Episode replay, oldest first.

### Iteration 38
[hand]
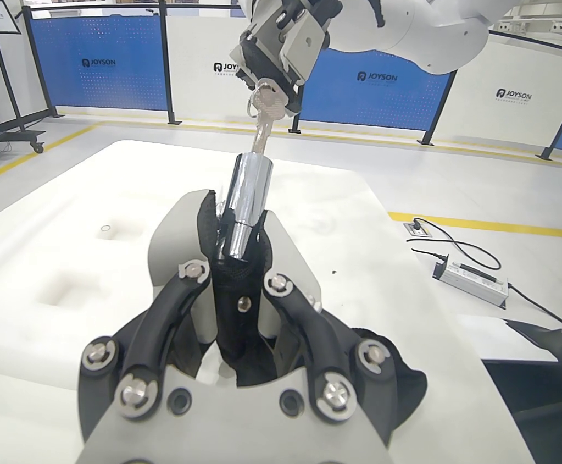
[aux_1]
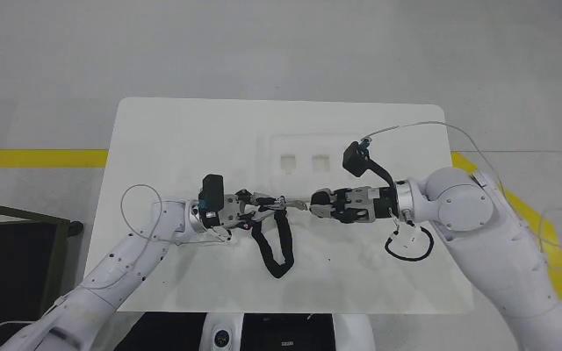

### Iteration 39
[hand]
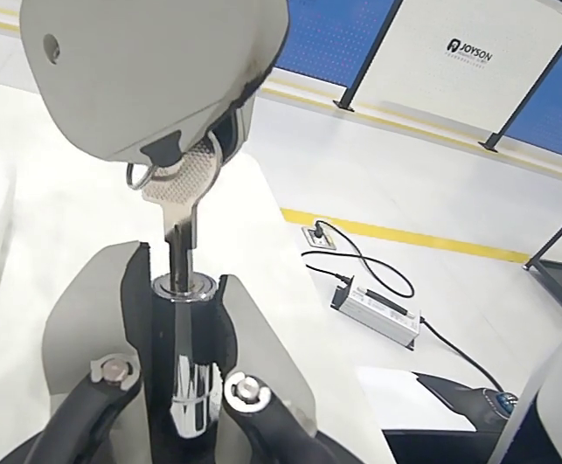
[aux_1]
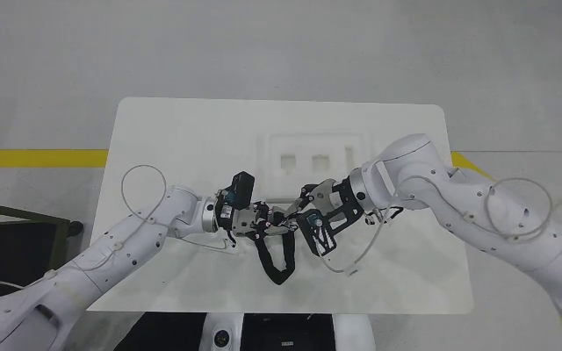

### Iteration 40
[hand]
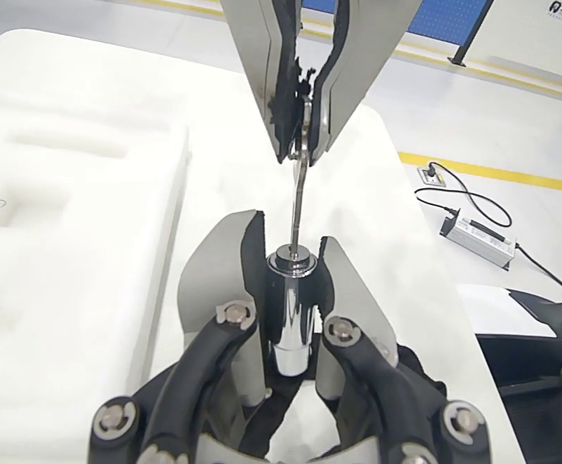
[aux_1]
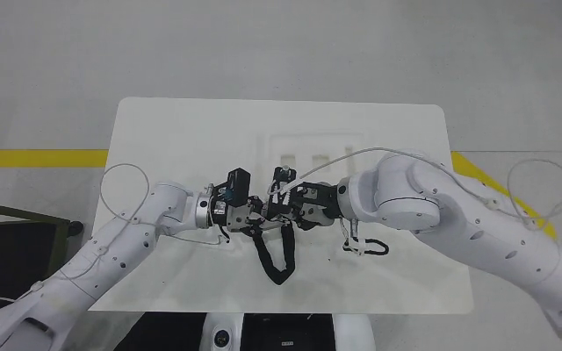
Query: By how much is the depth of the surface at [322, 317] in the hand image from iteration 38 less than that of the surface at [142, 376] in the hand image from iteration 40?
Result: 0.14 m
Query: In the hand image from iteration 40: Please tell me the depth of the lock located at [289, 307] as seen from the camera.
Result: ~0.11 m
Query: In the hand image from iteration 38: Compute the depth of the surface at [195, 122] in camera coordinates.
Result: ~2.96 m
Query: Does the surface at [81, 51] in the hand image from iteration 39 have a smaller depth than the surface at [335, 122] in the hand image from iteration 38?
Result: yes
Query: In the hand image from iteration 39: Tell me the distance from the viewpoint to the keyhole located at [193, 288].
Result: ~0.11 m
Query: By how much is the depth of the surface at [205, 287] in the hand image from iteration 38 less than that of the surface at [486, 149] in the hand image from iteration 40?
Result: 1.86 m
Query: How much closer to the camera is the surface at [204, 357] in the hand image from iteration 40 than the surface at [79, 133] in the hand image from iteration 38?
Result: 2.29 m
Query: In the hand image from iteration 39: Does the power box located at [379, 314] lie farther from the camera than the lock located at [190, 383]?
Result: yes
